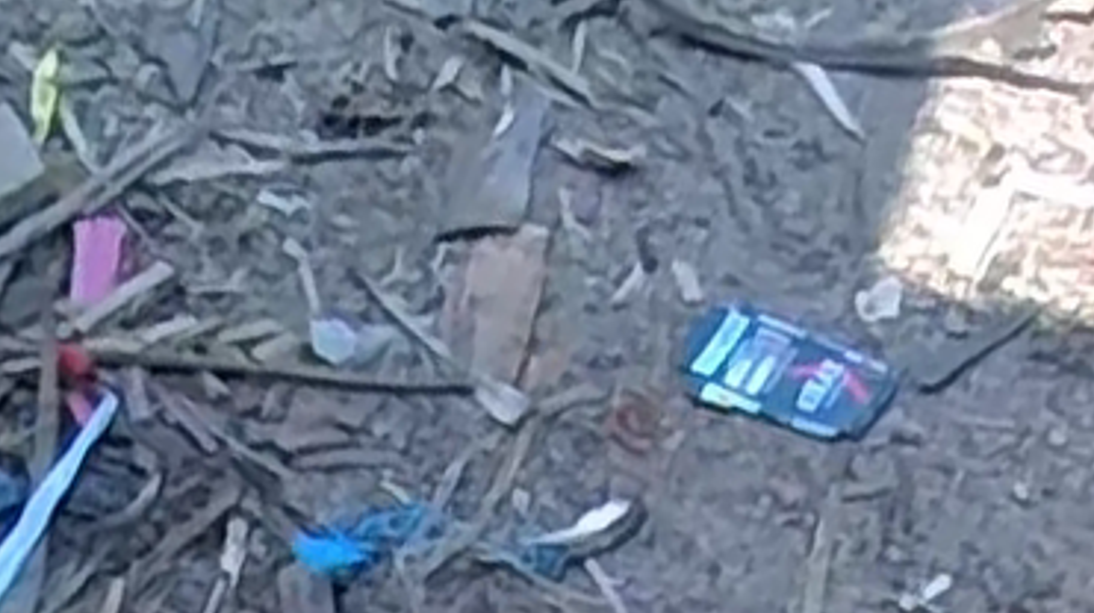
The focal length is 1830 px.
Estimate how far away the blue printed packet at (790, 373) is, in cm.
101.8
